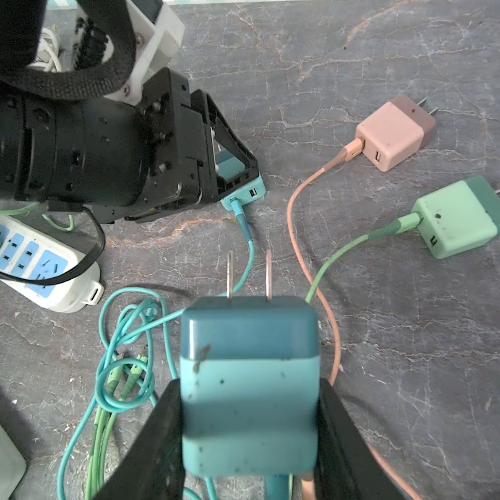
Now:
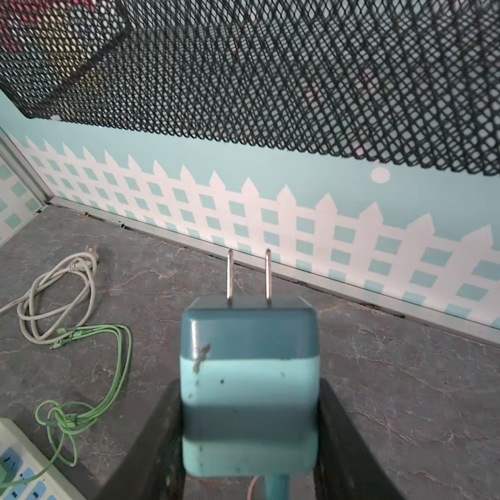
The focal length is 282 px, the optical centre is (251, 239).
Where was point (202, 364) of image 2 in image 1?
moved
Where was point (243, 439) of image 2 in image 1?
moved
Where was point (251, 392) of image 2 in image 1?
moved
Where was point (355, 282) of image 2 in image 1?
out of view
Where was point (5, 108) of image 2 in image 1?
out of view
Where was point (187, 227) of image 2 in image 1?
out of view
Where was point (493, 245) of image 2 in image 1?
out of view
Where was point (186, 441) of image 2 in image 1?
on the gripper
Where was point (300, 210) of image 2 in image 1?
out of view
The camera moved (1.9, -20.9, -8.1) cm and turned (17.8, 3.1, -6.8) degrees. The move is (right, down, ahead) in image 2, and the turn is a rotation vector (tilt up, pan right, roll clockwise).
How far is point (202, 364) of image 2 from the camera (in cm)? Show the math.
In image 1: it moved, so can't triangulate
Depth ≈ 8.0 cm
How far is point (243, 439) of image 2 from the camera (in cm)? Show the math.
In image 1: it moved, so can't triangulate
Depth ≈ 8.0 cm
